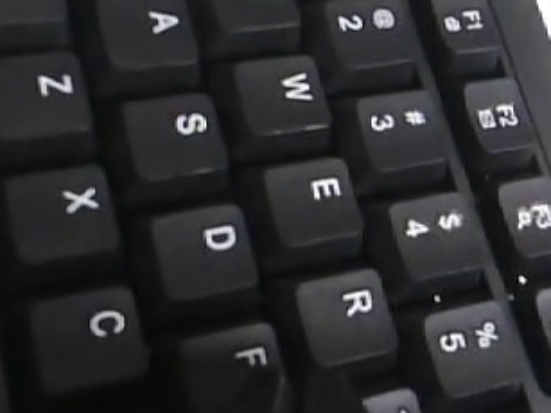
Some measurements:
Would pixel (316, 381) be farther from the viewpoint than pixel (112, 83)? Reply YES or NO.
NO.

Pixel (119, 20) is less than 20cm from camera, true? Reply YES or NO.
YES.

Say how far pixel (316, 381) is from pixel (112, 83).
About 5.9cm.

does the camera sit more than 20cm from pixel (284, 124)
Reply YES or NO.
NO.

